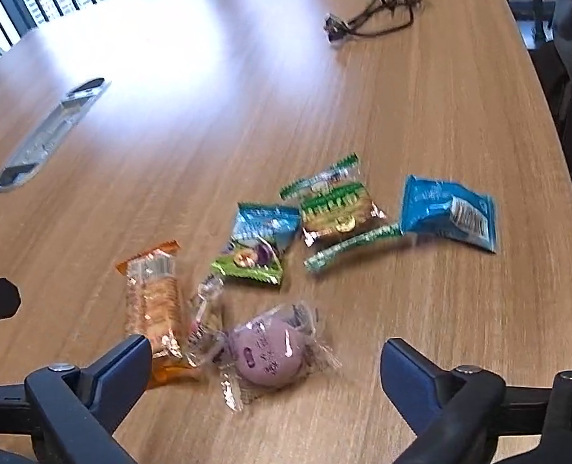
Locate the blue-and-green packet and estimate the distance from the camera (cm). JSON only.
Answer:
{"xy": [255, 247], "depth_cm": 31.5}

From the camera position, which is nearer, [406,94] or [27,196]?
[406,94]

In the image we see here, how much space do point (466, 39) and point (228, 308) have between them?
37.9 centimetres

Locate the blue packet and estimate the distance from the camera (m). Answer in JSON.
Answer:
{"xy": [446, 209], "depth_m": 0.281}

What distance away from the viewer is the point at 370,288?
0.29 meters

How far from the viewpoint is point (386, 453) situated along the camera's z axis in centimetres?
21.8

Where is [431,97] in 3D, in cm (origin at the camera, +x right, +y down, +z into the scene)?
(13.1, -12.0, 40.9)

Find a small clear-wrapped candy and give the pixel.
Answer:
(206, 312)

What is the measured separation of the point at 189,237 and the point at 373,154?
157 millimetres

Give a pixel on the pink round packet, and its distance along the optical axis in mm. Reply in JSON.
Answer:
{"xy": [271, 351], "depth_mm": 252}

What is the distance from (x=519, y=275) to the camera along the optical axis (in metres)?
0.27

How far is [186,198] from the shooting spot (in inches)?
15.88

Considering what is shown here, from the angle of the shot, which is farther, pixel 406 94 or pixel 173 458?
pixel 406 94

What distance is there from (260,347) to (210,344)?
3.0 centimetres

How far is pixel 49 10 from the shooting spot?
2.03 meters

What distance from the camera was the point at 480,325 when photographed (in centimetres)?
25.2

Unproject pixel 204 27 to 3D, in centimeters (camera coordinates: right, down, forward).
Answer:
(-12.3, -31.2, 68.6)

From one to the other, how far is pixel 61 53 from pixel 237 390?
86.6 centimetres

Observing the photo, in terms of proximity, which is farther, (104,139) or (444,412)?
(104,139)

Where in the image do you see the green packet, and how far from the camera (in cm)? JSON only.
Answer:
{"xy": [336, 209], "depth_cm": 31.4}

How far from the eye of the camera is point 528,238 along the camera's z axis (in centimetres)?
28.0

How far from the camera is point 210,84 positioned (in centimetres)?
54.0
